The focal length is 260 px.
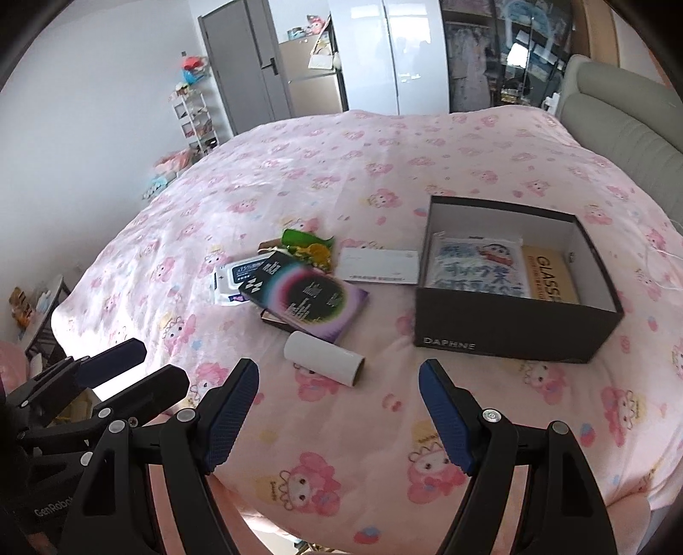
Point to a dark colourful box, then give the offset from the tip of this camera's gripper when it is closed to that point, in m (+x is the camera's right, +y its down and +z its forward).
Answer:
(307, 299), offset (-0.046, -0.025, 0.260)

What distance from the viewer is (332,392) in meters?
0.310

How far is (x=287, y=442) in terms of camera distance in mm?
269

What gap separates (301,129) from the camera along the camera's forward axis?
1065mm

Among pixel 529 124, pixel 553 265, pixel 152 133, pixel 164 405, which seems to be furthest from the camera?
pixel 152 133

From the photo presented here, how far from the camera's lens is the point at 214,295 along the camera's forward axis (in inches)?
17.63

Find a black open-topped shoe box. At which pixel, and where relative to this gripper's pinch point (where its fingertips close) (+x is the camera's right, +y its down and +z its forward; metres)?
(508,325), offset (0.204, 0.003, 0.138)

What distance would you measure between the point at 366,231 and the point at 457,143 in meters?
0.648

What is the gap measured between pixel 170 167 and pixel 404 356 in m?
2.388

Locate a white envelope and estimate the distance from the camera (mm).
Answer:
(380, 265), 444 mm

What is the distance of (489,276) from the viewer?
0.356 meters

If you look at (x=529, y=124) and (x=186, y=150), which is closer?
(x=529, y=124)

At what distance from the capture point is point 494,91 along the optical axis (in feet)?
4.035

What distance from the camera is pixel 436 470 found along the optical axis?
223mm

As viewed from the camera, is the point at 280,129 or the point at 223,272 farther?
the point at 280,129

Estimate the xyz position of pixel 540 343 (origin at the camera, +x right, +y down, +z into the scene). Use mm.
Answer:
(264, 68, 263)

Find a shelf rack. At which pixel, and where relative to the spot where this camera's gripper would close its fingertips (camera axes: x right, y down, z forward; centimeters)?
(192,115), offset (-143.7, -177.3, 173.9)

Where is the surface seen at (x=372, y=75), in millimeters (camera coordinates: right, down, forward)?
(254, -1584, 1435)

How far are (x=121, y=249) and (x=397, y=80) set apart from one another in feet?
6.459

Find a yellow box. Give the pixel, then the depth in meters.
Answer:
(549,278), 0.343 meters

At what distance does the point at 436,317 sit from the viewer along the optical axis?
304mm

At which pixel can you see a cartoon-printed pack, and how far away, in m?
[474, 273], 0.368 m

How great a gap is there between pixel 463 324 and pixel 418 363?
7.9cm
